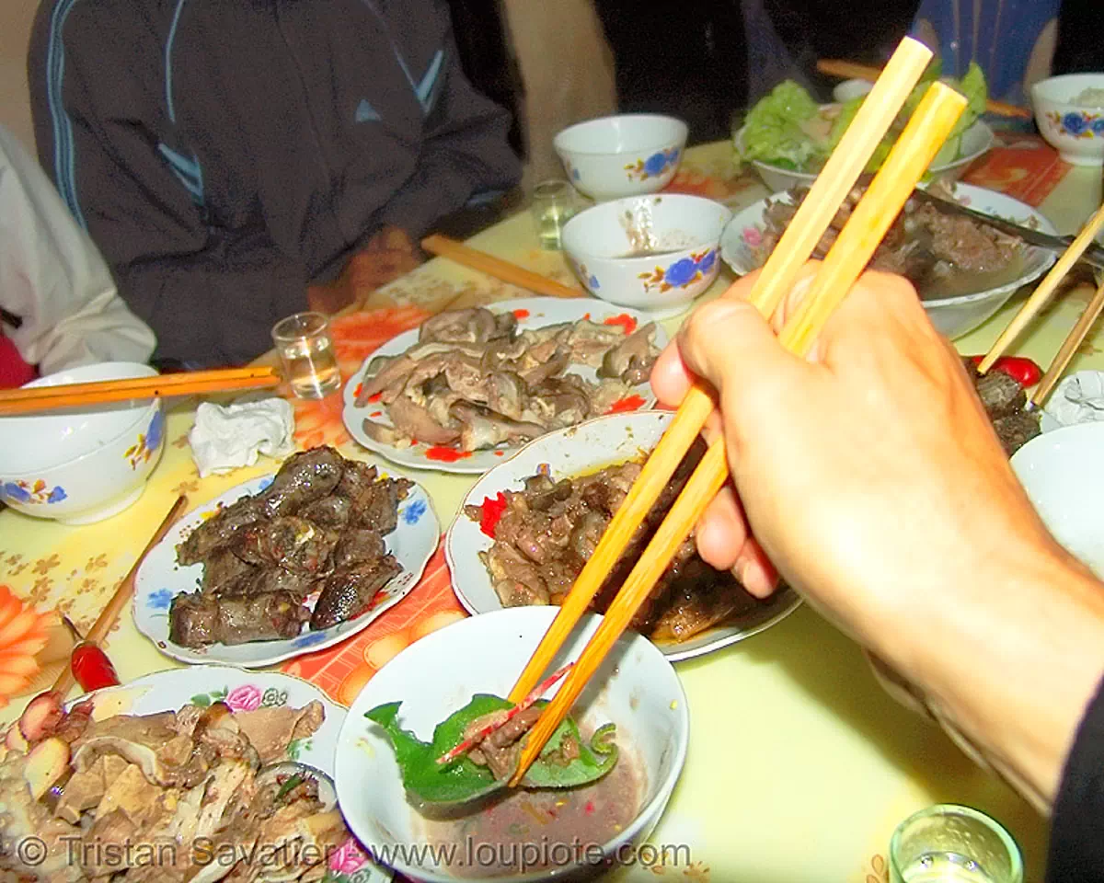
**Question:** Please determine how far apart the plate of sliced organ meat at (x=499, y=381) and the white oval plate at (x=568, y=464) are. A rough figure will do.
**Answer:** 9 centimetres.

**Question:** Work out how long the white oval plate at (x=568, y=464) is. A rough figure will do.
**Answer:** 17 centimetres.

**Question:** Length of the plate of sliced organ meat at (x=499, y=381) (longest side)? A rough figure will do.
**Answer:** 18 centimetres.

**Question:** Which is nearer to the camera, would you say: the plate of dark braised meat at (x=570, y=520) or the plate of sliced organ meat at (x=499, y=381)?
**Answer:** The plate of dark braised meat.

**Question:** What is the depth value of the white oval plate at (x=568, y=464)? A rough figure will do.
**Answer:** 67 centimetres.

